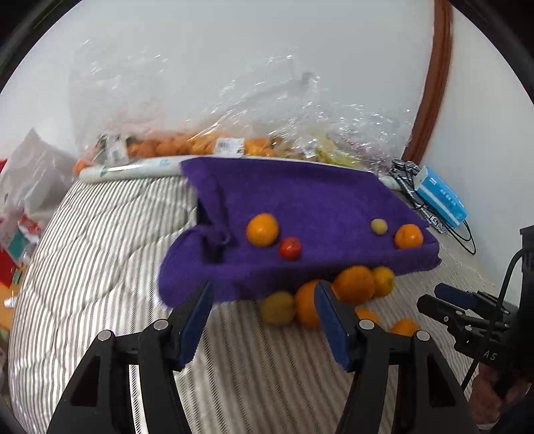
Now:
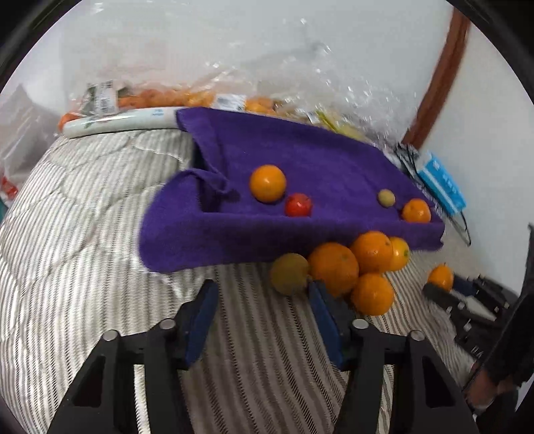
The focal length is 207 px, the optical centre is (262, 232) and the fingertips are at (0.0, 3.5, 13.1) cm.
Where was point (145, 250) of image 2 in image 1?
[163, 293]
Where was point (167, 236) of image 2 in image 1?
[180, 285]
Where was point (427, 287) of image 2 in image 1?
[423, 300]
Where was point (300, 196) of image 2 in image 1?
[292, 239]
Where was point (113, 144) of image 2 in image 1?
[128, 193]
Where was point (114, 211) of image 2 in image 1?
[135, 257]
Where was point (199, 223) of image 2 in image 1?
[204, 274]
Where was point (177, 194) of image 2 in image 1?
[184, 252]
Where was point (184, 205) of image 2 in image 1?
[191, 260]
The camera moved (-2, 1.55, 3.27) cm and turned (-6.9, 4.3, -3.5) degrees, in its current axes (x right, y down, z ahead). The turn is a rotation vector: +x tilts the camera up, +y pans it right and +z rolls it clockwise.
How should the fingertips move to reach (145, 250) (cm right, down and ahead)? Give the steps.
Match in image 1: (163, 293)
Lens distortion: too large to triangulate
Depth by eye ≈ 11.6 cm
Right of the camera ≈ -7.5 cm
Down from the camera ≈ 1.2 cm
From the fingertips = (right, down, depth) - fingertips = (-7.5, 1.2, 11.6) - (0.0, 3.5, 13.1) = (-7.5, -2.3, -1.5) cm
If I closed now, would that point be between the fingertips? no
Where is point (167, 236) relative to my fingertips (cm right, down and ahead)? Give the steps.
Match in image 1: (180, 285)
Lens distortion: too large to triangulate
Depth by eye ≈ 11.4 cm
Right of the camera ≈ -5.7 cm
Down from the camera ≈ 0.2 cm
From the fingertips = (right, down, depth) - fingertips = (-5.7, 0.2, 11.4) - (0.0, 3.5, 13.1) = (-5.7, -3.3, -1.7) cm
If I closed now, would that point be between the fingertips? no
